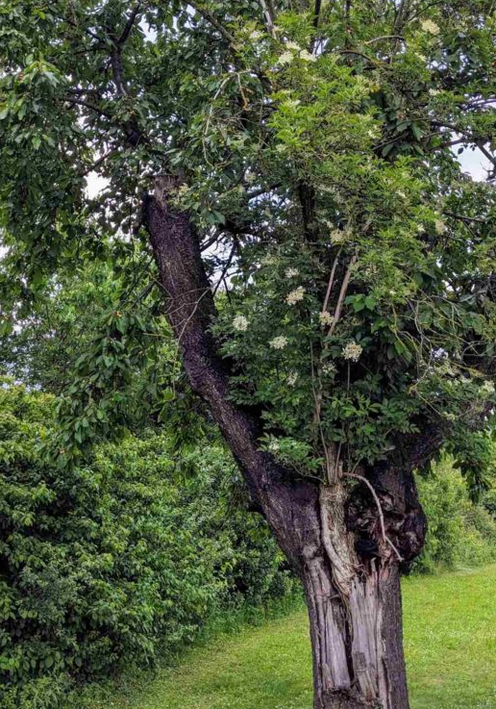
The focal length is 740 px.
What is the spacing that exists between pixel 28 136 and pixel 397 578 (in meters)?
4.02

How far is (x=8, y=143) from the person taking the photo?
5377 millimetres

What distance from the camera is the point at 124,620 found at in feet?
25.0

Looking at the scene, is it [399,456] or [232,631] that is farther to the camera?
[232,631]

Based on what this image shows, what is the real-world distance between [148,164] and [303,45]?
1.77 meters

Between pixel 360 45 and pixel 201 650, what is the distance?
293 inches

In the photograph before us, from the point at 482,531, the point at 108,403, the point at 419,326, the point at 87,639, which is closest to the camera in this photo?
the point at 419,326

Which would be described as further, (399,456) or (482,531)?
(482,531)

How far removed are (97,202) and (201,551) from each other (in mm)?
4748

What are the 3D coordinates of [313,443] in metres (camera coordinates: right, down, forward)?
(0.44, 0.60, 4.99)

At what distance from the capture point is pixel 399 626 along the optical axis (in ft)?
17.0

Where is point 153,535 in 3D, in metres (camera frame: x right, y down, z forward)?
(-1.03, 1.97, 8.27)

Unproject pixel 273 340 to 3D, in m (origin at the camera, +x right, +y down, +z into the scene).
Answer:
(0.16, -0.09, 4.77)

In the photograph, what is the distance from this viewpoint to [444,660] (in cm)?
850

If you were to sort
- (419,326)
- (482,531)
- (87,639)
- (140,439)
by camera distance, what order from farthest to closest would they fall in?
(482,531) > (140,439) > (87,639) > (419,326)

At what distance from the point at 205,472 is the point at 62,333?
7314 mm

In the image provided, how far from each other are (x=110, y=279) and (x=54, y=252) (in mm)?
5496

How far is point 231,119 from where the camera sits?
16.6 ft

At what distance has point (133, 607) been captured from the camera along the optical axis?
7.54 metres

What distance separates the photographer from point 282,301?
4900 mm

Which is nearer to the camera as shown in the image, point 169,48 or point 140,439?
point 169,48

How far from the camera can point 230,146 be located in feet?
16.2

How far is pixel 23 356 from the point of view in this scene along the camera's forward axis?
16.5 metres
